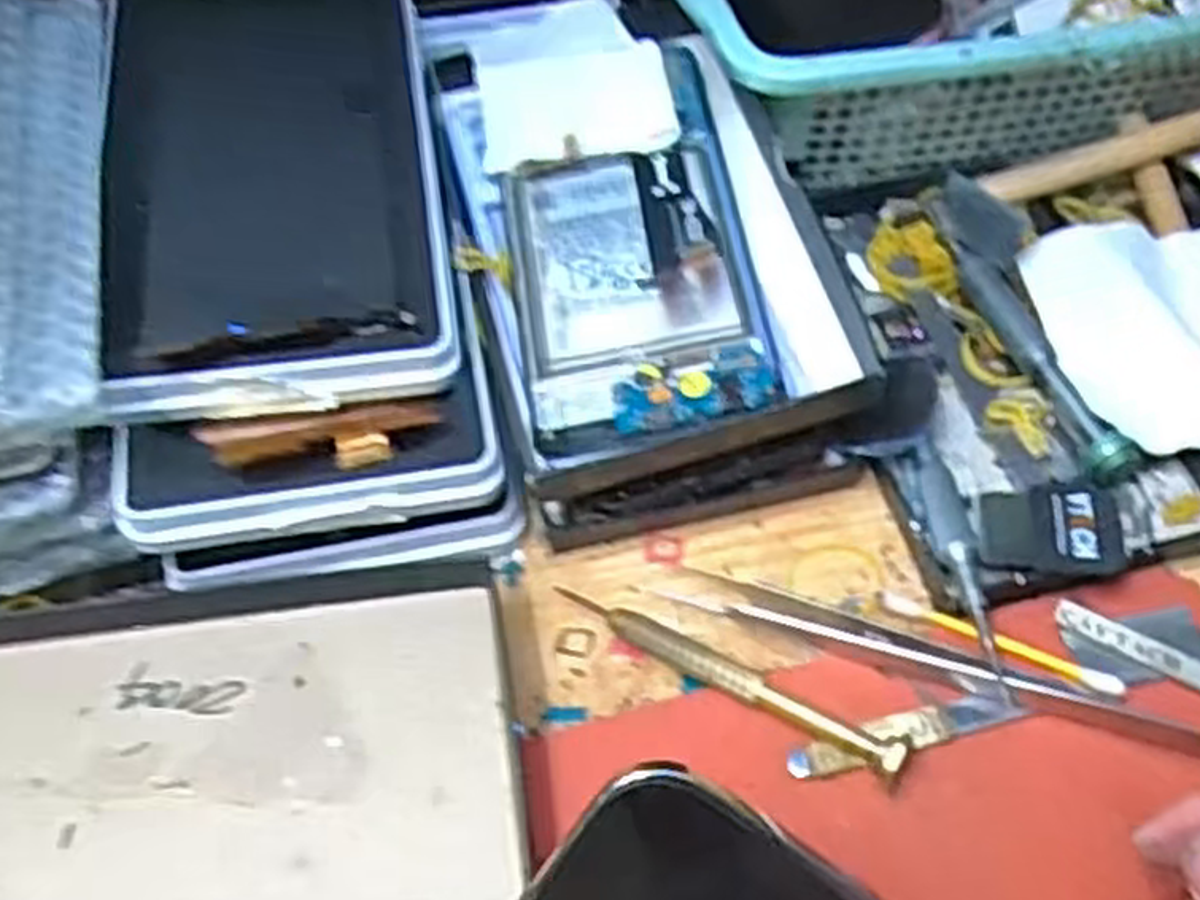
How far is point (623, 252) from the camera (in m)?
0.354
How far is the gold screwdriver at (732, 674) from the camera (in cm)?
33.0
